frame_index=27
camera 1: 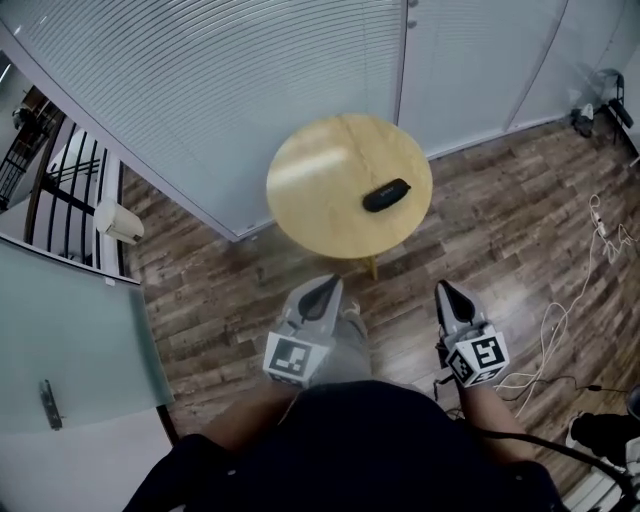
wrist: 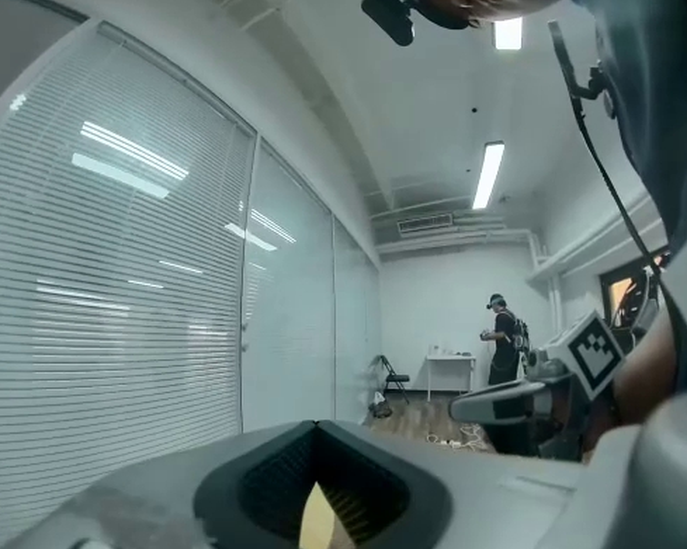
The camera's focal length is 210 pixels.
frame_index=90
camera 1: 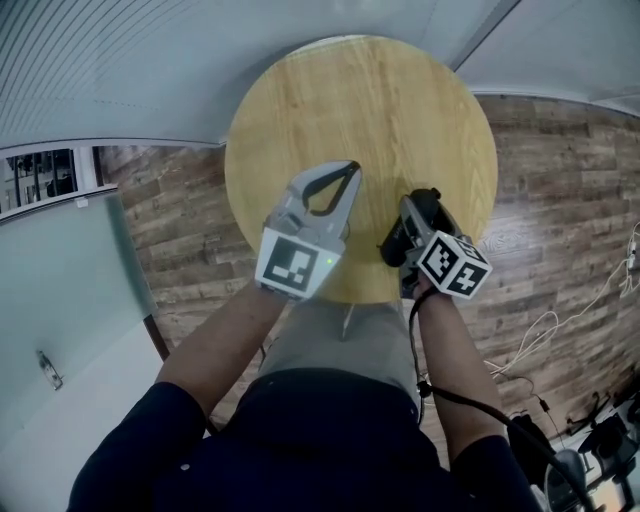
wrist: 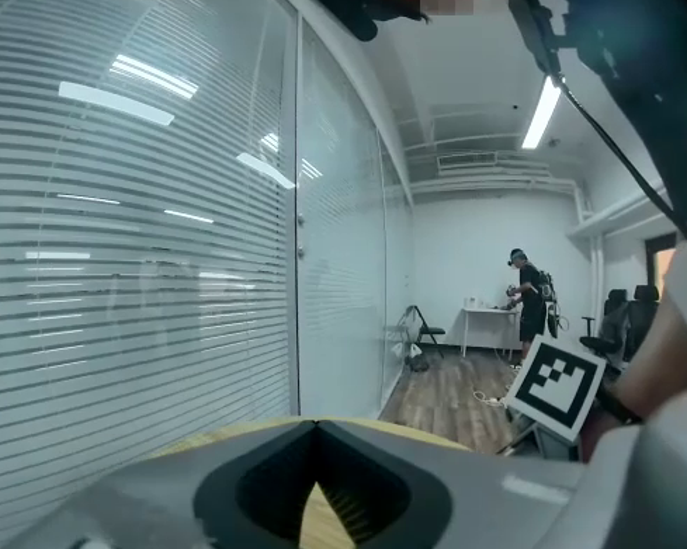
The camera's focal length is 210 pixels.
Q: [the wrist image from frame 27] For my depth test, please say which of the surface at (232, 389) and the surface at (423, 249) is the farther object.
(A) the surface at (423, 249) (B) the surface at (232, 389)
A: (A)
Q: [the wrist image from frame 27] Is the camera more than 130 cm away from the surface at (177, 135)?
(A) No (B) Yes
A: (A)
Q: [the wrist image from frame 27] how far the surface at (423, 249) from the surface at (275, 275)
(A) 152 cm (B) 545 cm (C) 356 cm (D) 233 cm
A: (C)
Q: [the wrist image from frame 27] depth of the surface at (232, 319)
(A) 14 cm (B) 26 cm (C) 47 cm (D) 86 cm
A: (D)
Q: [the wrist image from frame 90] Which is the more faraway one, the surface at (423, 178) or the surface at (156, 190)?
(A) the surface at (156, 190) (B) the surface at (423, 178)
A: (B)
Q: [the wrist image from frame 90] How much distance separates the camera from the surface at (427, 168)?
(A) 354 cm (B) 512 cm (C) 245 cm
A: (A)
